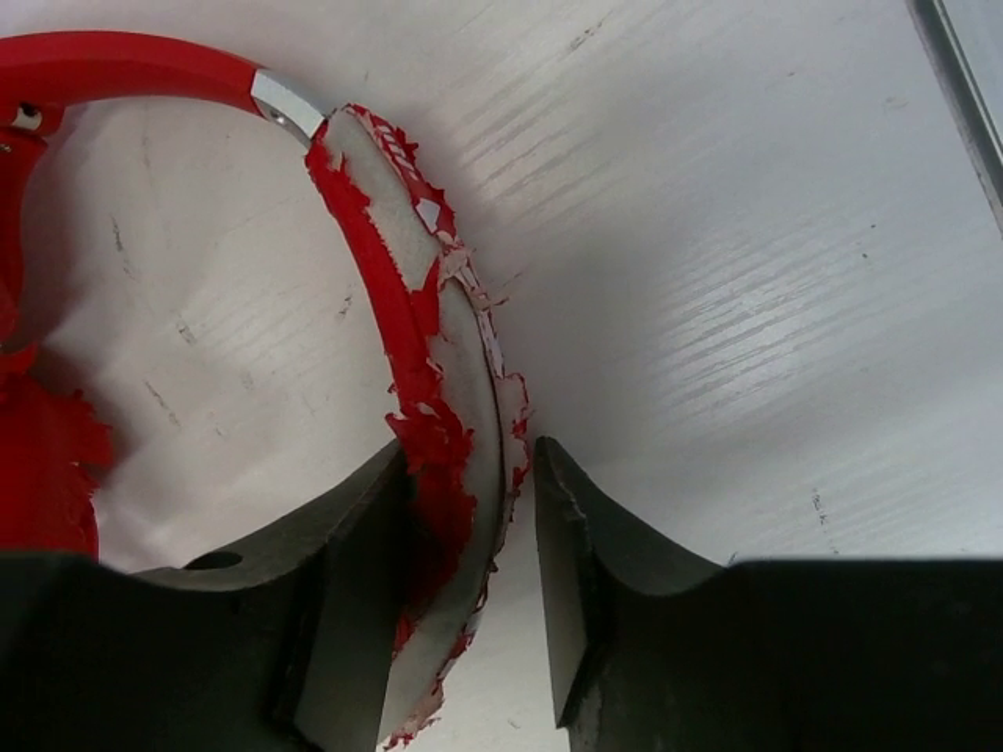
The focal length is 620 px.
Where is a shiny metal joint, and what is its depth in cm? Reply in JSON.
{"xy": [286, 105], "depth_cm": 11.8}
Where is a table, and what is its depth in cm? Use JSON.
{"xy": [753, 312], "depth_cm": 13.1}
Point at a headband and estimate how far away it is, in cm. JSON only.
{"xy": [411, 312], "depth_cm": 11.5}
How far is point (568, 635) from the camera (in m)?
0.09
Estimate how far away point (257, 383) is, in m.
0.16
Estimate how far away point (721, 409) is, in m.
0.14
